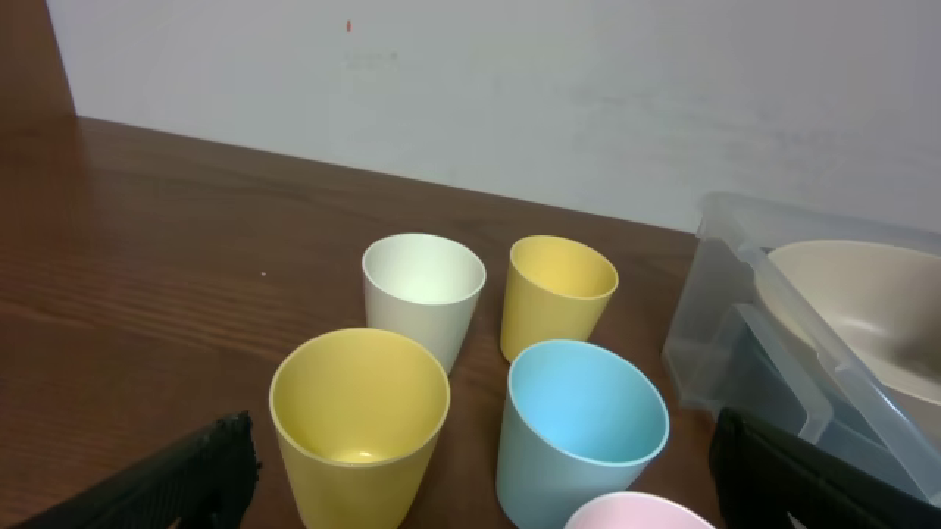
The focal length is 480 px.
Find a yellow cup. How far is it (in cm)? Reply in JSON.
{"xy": [560, 276], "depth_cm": 35.9}
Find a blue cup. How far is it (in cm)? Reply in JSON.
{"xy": [585, 419], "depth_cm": 27.1}
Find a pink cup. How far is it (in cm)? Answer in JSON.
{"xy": [638, 506], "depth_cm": 20.2}
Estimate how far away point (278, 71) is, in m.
0.547
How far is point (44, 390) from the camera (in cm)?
27.4
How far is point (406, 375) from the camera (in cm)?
24.1
